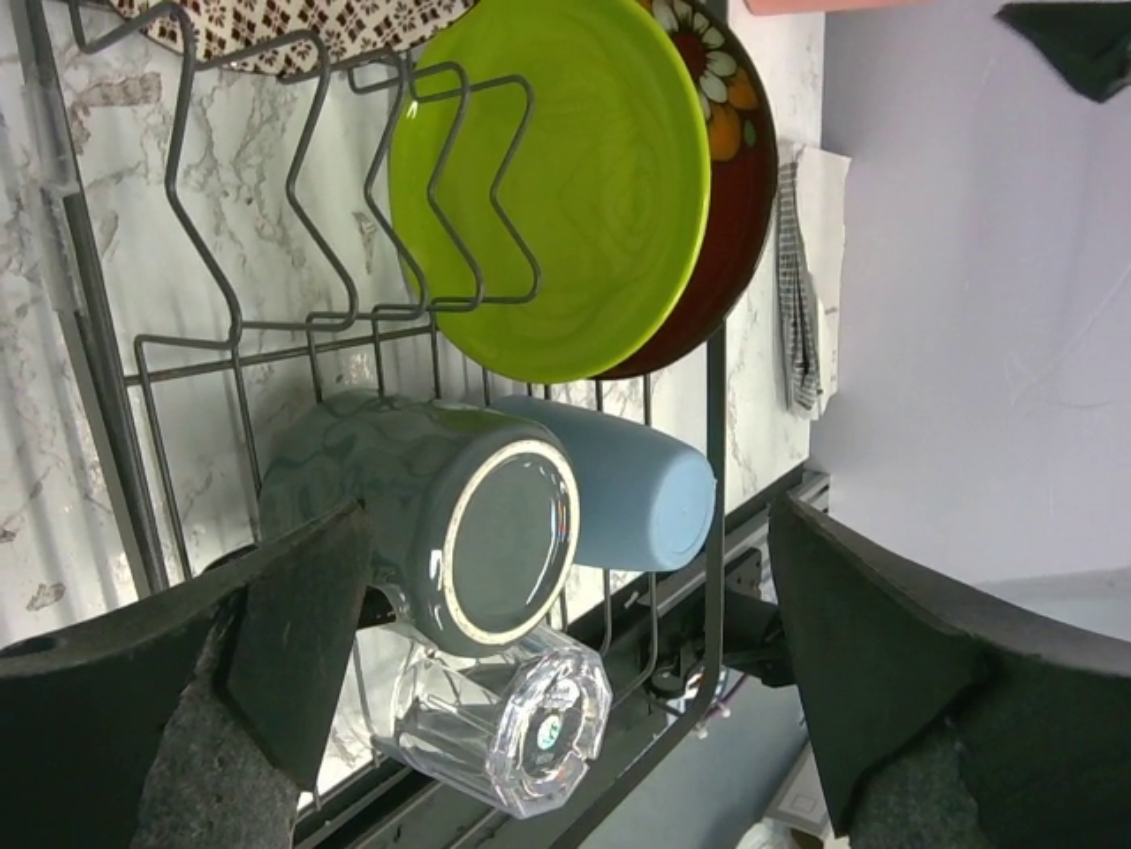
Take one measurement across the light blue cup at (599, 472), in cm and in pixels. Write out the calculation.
Real size ≈ 6.4 cm
Edge pixels: (579, 561), (613, 417)
Size in the image = √((613 - 579)² + (561 - 417)²) = 148 px
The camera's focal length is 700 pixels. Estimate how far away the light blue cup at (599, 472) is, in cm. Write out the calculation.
Depth = focal length · real size / size in the image = 700 · 6.4 / 148 = 30.3 cm
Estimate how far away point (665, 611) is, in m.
0.55
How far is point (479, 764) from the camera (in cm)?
25.1
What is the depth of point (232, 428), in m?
0.27
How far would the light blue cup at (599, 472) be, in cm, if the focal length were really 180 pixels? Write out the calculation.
Depth = focal length · real size / size in the image = 180 · 6.4 / 148 = 7.8 cm
